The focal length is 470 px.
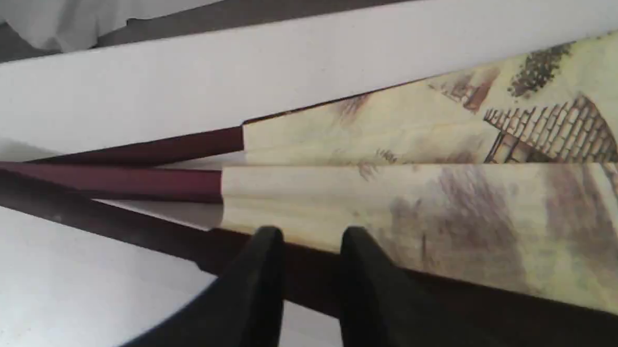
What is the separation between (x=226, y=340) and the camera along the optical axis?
67 mm

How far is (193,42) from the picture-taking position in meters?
0.203

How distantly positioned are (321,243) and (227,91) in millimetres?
79

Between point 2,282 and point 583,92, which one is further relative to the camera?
point 2,282

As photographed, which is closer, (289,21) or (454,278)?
(454,278)

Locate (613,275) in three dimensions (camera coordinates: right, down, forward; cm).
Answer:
(8.2, 2.7, 13.0)

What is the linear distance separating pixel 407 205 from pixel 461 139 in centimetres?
3.8

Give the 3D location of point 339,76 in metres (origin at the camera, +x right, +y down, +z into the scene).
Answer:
(0.012, -0.038, 0.182)

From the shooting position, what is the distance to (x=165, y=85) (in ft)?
0.647

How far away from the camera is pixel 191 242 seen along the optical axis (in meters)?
0.153

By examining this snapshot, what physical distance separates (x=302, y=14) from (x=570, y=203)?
0.130 metres

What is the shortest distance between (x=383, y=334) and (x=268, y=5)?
6.98 inches

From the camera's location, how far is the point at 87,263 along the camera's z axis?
179 mm

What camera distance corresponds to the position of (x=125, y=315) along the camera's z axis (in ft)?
0.566

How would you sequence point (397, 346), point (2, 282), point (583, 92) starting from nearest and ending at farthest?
1. point (397, 346)
2. point (583, 92)
3. point (2, 282)

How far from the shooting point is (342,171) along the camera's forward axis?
0.485 feet

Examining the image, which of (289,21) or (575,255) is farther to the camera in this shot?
(289,21)

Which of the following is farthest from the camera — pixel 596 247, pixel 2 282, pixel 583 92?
pixel 2 282

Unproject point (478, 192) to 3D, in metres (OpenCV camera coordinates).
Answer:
(0.048, 0.005, 0.136)

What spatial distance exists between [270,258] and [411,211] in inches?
2.31

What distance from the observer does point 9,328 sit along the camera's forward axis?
17.9cm

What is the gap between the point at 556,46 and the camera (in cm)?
16.4

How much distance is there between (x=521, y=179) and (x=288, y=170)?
6.9 centimetres
